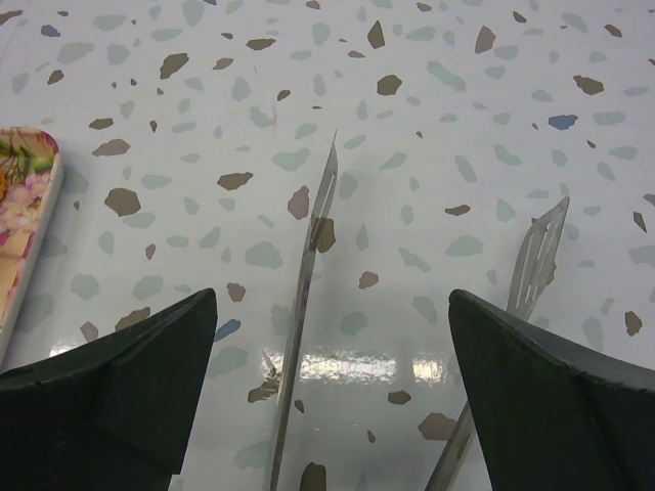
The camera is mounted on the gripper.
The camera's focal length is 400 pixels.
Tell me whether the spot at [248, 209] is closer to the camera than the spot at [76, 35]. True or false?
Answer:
true
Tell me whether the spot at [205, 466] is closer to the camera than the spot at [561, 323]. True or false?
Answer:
true
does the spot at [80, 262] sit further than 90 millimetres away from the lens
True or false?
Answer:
true
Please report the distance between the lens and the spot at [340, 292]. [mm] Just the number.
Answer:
203
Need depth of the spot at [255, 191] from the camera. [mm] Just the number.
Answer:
224
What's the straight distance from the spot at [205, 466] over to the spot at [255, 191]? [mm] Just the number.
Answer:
137
